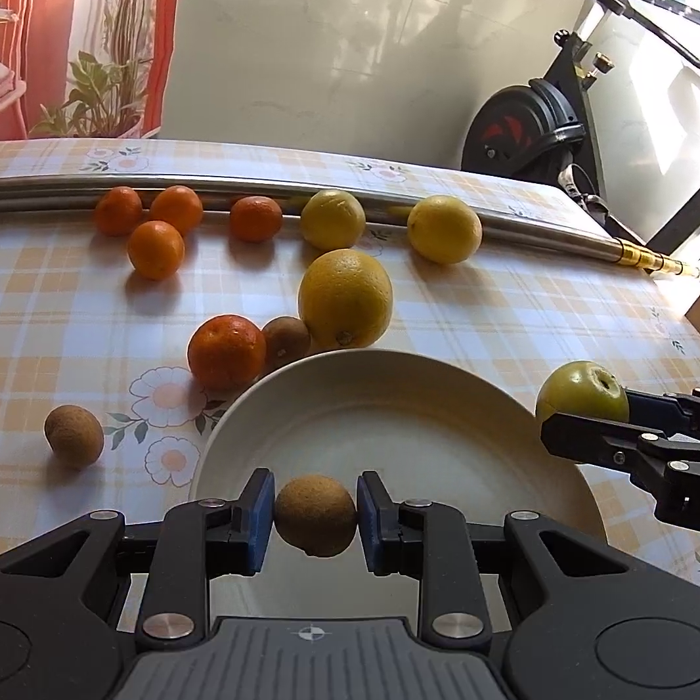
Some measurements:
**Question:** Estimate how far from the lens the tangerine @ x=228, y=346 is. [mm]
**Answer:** About 232 millimetres

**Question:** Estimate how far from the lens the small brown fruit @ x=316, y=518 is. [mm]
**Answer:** About 134 millimetres

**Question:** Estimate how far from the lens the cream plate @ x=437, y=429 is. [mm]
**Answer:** About 255 millimetres

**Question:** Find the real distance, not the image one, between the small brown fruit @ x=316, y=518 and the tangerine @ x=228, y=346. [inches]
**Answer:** About 4.6 inches

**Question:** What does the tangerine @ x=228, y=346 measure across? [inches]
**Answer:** About 1.5 inches

